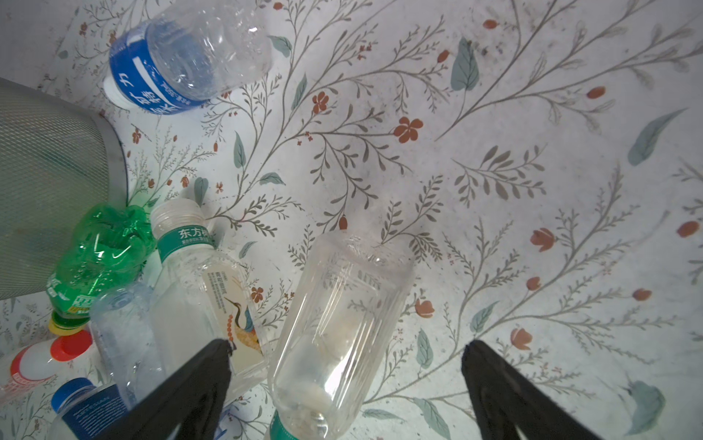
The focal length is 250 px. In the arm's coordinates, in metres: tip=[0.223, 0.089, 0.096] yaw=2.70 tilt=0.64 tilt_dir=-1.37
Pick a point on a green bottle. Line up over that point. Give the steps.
Green bottle: pixel (113, 242)
Spot straight below the gripper: (374, 326)
Error right in the image ≈ -0.265 m
Error up in the image ≈ 0.030 m
Image right, in the arm's axes = (cos(yaw), sin(yaw)) = (cos(2.70), sin(2.70)) = (-0.904, 0.427)
Image up, in the arm's axes = (-sin(yaw), cos(yaw)) = (-0.427, -0.904)
Move = error right × image right + error up × image up = -0.265 × (-0.904, 0.427) + 0.030 × (-0.427, -0.904) = (0.227, -0.140) m
Target = tip + move = (0.223, 0.089) + (0.227, -0.140) = (0.450, -0.051) m
Length of the move = √(0.227² + (-0.140)²) = 0.267 m
Already lined up (within 0.02 m)? 0.267 ≥ 0.02, so no
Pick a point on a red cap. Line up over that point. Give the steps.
Red cap: pixel (71, 345)
Spot straight below the gripper: (374, 326)
Error right in the image ≈ -0.399 m
Error up in the image ≈ -0.094 m
Image right, in the arm's axes = (cos(yaw), sin(yaw)) = (cos(2.70), sin(2.70)) = (-0.904, 0.427)
Image up, in the arm's axes = (-sin(yaw), cos(yaw)) = (-0.427, -0.904)
Move = error right × image right + error up × image up = -0.399 × (-0.904, 0.427) + (-0.094) × (-0.427, -0.904) = (0.401, -0.085) m
Target = tip + move = (0.223, 0.089) + (0.401, -0.085) = (0.624, 0.004) m
Length of the move = √(0.401² + (-0.085)²) = 0.410 m
Already lined up (within 0.02 m)? 0.410 ≥ 0.02, so no
